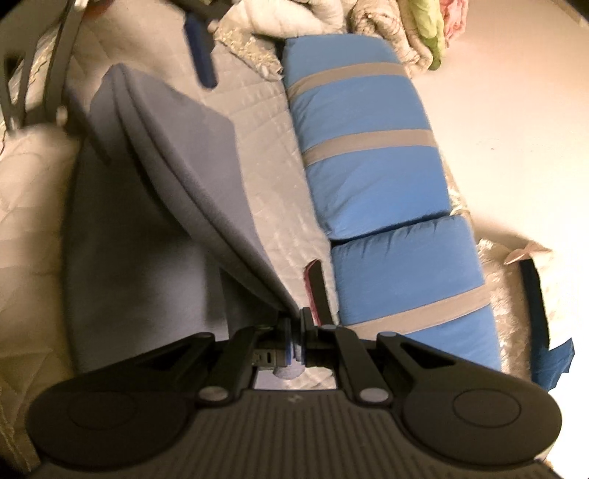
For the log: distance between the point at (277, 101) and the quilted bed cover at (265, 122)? 12.9 cm
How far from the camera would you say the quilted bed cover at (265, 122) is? 49.3 cm
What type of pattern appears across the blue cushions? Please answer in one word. Stripes
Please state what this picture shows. A black gripper is positioned over a grey cloth item lying on a pale padded surface, with blue and beige cushions resting alongside a light-coloured wall.
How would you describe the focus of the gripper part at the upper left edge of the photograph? Blurred and out of focus
